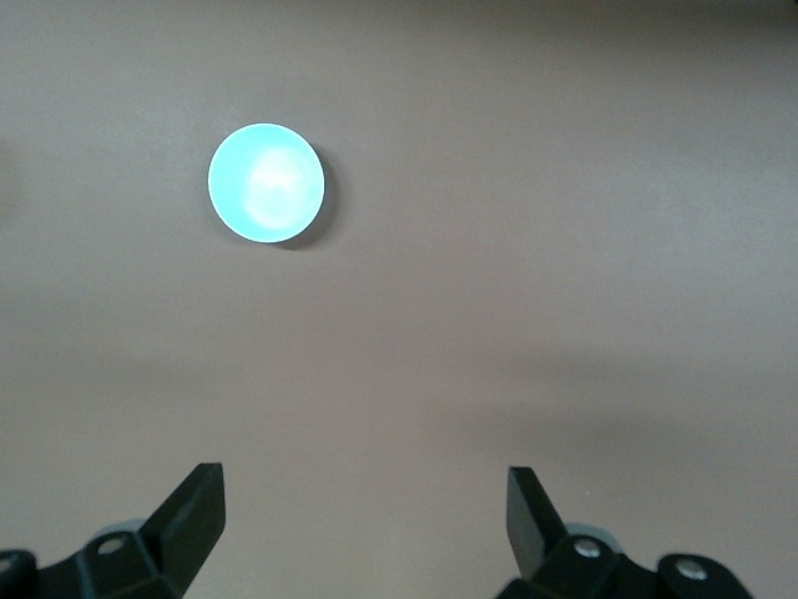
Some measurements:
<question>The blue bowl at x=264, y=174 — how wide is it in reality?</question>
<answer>11.9 centimetres.</answer>
